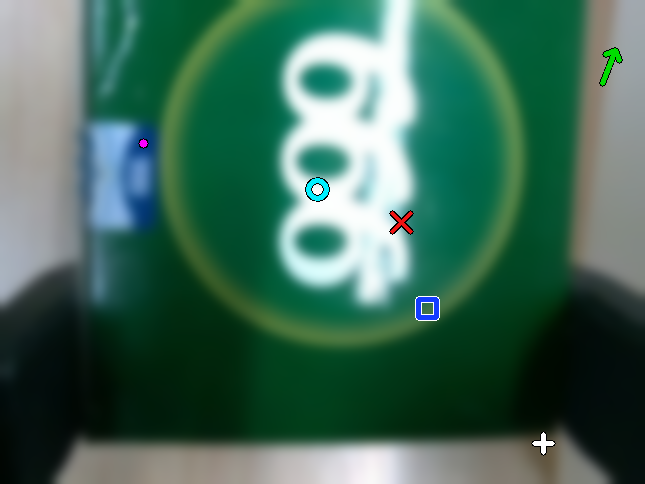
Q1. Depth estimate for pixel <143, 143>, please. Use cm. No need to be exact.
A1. 6 centimeters

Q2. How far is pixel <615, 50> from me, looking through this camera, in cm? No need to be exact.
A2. 16 centimeters

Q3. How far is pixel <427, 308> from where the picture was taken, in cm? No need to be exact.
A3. 8 centimeters

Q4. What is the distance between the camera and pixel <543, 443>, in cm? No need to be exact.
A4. 17 centimeters

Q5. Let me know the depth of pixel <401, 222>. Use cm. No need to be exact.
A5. 8 centimeters

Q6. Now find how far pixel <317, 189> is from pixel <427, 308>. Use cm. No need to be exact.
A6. 3 centimeters

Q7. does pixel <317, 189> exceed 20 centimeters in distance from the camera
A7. no

